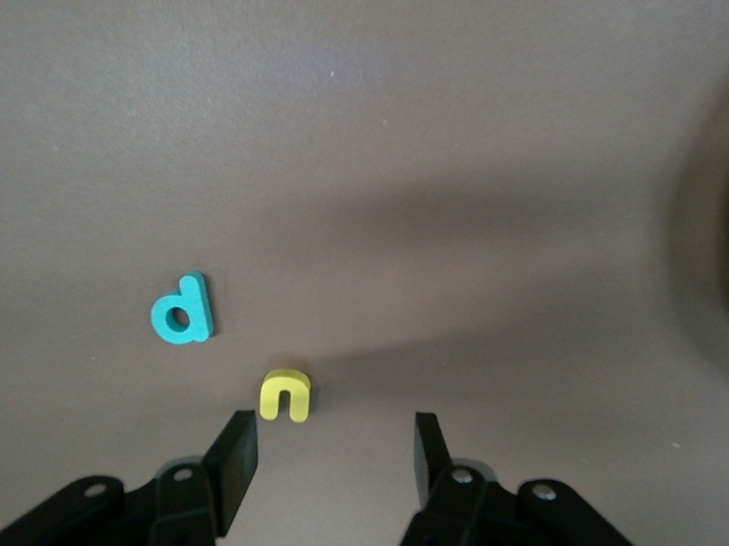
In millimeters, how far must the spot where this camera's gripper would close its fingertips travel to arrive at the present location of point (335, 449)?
69

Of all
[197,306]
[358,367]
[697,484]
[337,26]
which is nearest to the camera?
[337,26]

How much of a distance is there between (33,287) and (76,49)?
0.10 meters

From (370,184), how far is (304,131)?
0.04 metres

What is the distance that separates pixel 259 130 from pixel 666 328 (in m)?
0.21

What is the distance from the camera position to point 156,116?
0.18m

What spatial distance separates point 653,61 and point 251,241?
0.18 meters

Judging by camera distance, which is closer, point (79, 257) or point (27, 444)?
point (79, 257)

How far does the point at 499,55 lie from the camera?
17.6 centimetres

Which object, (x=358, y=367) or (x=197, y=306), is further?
(x=358, y=367)

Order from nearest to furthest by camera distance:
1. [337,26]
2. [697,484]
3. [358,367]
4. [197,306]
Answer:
[337,26]
[197,306]
[358,367]
[697,484]

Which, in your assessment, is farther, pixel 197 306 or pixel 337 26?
pixel 197 306

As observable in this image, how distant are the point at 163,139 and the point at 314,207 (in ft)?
0.22

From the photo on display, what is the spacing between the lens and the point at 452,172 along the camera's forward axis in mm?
188

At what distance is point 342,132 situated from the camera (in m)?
0.18

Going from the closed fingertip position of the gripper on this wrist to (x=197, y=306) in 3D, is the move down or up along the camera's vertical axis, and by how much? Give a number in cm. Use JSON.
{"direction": "up", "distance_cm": 4.6}

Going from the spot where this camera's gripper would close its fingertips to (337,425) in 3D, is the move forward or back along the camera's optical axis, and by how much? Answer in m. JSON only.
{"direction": "forward", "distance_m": 0.058}

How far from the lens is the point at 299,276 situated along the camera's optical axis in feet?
0.65

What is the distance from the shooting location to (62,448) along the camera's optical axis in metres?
0.22

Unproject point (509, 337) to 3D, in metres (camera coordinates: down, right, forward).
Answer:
(0.030, 0.068, 0.211)

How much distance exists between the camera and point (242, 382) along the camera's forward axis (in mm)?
213

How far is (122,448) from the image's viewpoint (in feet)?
0.73

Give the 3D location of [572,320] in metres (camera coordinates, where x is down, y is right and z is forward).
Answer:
(0.022, 0.098, 0.209)

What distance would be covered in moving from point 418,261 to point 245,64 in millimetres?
108

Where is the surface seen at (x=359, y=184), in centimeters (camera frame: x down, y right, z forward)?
(-3.9, -0.3, 18.9)

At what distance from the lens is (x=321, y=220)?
0.631 feet

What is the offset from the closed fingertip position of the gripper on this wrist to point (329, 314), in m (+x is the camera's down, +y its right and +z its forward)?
(-0.041, -0.007, 0.041)
